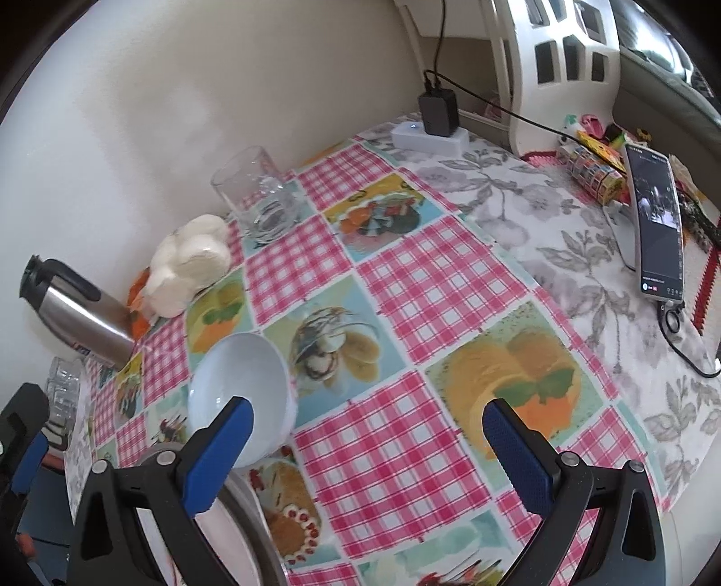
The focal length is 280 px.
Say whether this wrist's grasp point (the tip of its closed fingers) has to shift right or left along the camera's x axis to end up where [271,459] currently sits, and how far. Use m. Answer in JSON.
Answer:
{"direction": "left", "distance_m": 0.086}

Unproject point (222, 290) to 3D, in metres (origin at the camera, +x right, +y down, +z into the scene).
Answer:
(-0.191, -0.037, 0.335)

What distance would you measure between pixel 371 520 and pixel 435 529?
0.160 ft

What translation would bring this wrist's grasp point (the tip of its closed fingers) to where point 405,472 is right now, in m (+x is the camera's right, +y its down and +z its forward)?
(0.029, 0.078, 0.052)

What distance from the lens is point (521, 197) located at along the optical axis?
26.2 cm

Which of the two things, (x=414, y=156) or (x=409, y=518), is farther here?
(x=414, y=156)

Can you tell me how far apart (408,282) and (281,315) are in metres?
0.14

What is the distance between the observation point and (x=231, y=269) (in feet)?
1.16

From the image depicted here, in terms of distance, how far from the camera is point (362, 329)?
0.811 ft

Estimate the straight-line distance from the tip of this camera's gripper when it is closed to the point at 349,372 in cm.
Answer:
10.5

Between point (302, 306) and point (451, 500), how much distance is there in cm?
22.5

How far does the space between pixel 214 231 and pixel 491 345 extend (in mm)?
366

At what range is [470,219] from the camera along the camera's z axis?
0.878 feet

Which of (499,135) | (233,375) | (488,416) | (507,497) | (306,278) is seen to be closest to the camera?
(488,416)

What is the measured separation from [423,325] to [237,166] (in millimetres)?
304

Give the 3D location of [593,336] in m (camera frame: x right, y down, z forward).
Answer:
(0.194, 0.016, 0.176)

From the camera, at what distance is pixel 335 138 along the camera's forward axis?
45.8 cm

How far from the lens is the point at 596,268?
0.20m

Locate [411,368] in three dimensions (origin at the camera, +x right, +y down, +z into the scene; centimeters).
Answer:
(3.7, 4.1, 21.7)

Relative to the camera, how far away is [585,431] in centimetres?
14.8

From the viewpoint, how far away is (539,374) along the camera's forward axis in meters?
0.18

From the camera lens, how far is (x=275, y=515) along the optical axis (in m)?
0.19

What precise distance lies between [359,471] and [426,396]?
79mm

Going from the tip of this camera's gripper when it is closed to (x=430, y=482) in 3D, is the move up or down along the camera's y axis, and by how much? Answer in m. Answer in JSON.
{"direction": "down", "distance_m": 0.084}

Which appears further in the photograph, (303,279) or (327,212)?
(327,212)

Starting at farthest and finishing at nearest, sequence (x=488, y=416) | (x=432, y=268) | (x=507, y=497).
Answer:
(x=432, y=268)
(x=507, y=497)
(x=488, y=416)

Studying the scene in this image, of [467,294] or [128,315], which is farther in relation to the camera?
[128,315]
